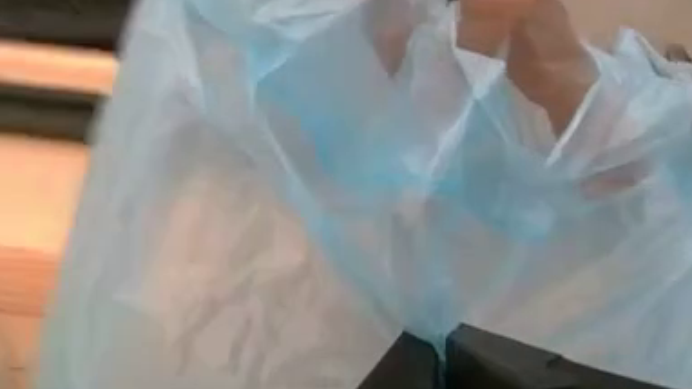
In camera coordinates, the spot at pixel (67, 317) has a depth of 25 cm.
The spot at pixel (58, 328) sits 25 cm from the camera.
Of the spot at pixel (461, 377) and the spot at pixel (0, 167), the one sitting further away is the spot at pixel (0, 167).
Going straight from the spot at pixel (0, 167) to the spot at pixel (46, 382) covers 10 cm.
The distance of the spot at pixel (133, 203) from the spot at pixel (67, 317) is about 6 cm.
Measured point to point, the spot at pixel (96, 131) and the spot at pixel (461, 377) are 24 cm apart.
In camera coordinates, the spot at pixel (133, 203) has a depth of 25 cm.
